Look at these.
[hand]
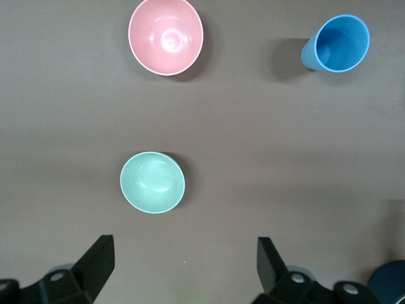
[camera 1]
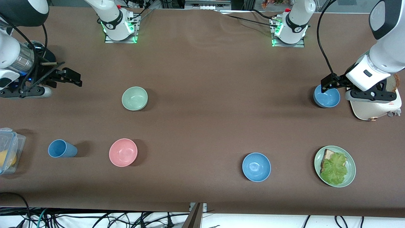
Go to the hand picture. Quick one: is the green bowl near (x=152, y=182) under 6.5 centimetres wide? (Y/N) N
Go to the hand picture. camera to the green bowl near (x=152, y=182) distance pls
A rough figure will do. 56 centimetres
